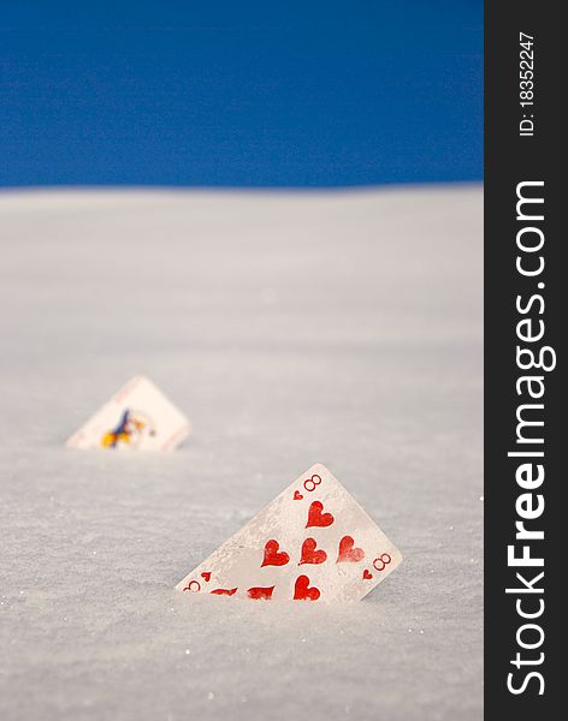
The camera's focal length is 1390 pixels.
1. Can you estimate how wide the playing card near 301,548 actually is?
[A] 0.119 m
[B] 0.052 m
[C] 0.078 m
[B]
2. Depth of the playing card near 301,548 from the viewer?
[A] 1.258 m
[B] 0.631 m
[B]
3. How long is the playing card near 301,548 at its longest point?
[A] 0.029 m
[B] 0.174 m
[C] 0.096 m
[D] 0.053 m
[C]
